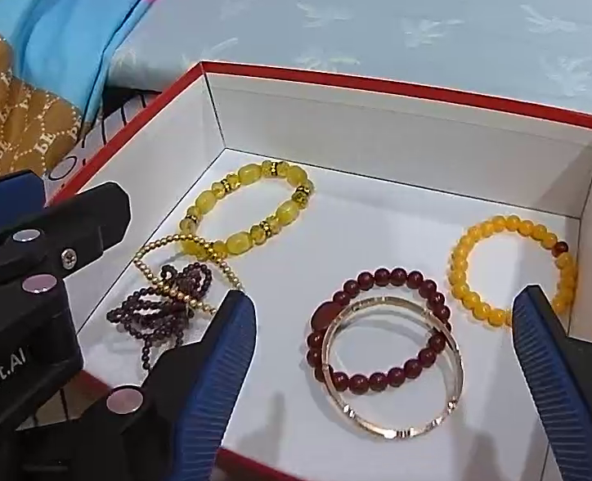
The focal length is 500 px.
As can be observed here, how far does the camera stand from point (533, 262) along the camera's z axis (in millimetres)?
228

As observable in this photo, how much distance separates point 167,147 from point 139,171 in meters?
0.03

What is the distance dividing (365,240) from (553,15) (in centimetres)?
24.0

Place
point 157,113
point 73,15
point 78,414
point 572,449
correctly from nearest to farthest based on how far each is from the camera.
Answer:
1. point 572,449
2. point 78,414
3. point 157,113
4. point 73,15

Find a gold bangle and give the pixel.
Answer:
(393, 428)

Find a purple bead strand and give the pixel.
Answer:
(144, 307)

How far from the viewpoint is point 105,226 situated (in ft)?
0.47

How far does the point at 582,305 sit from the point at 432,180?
0.368 feet

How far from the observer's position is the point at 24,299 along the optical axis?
8.0 centimetres

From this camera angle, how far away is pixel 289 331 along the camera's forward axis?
22.9 cm

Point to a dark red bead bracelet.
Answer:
(383,279)

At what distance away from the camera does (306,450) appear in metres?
0.19

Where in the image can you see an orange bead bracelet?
[459,271]

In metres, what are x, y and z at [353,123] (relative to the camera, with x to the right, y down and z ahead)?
(0.030, -0.062, 0.264)

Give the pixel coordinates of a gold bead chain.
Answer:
(152, 249)

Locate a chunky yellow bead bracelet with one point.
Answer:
(241,236)

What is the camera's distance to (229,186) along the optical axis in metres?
0.30

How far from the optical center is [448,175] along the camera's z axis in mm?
258

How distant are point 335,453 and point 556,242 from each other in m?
0.14

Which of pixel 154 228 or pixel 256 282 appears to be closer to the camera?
pixel 256 282

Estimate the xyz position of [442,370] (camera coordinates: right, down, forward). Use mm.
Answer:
(59, 55, 202)

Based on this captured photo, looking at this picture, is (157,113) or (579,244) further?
(157,113)

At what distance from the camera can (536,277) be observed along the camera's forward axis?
0.727ft
